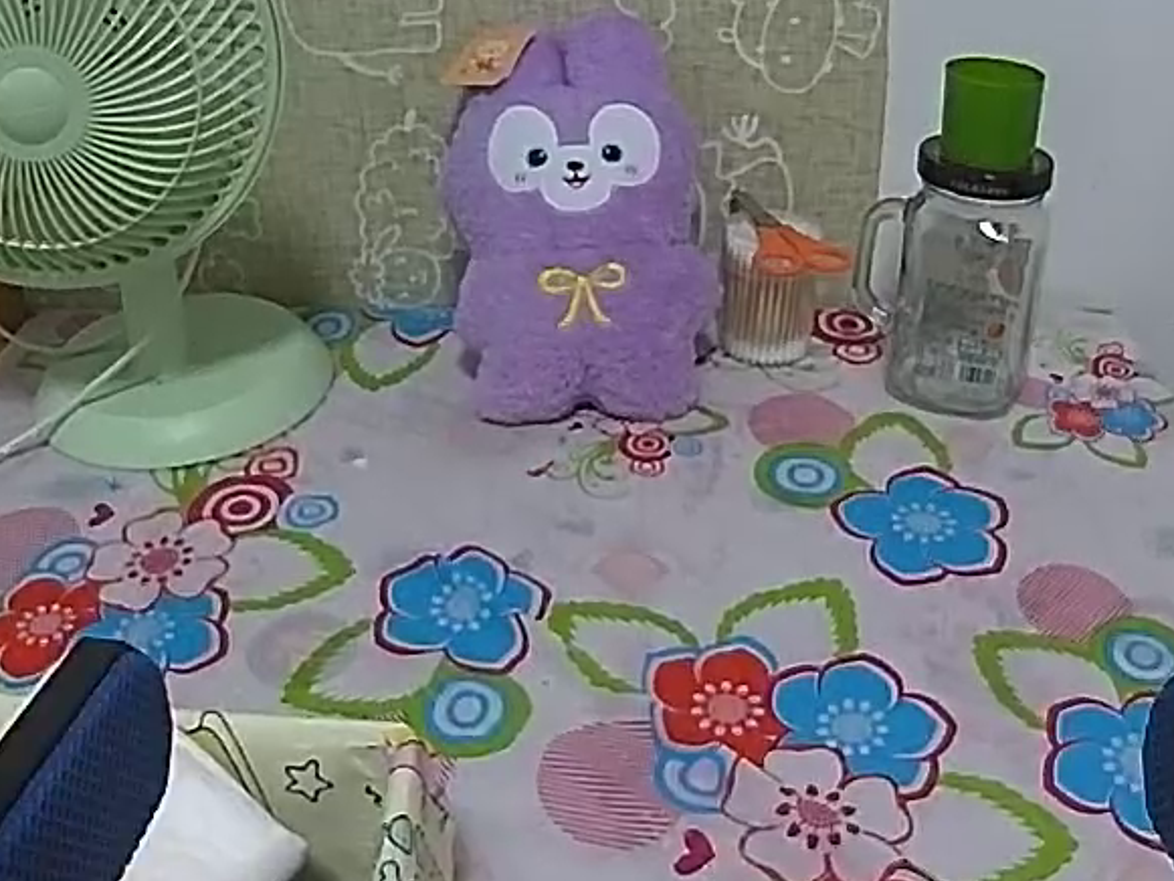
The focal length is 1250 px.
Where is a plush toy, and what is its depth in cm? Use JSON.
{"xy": [584, 302], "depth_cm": 63.7}
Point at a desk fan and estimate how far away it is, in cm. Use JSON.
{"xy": [55, 47], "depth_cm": 47.0}
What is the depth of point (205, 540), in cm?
55.5
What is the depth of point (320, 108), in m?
0.727
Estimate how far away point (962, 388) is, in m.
0.658
